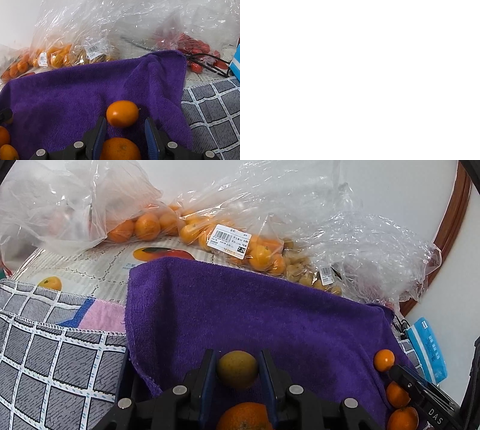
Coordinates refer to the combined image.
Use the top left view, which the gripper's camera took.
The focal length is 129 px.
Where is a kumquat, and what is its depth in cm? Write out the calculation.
Location: (122, 113)
Edge pixels: (105, 113), (139, 115)
Apparent span = √((139 − 105)² + (115 − 113)²) = 34 px
Actual span ≈ 3.6 cm
Depth = focal length × actual span / apparent span = 129 × 3.6 / 34 = 13.7 cm
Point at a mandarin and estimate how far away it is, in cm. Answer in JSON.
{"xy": [119, 158], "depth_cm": 9.1}
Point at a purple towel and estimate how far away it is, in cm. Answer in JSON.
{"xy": [64, 92], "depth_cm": 20.7}
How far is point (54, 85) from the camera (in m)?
0.216
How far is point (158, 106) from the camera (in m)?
0.132
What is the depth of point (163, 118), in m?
0.115
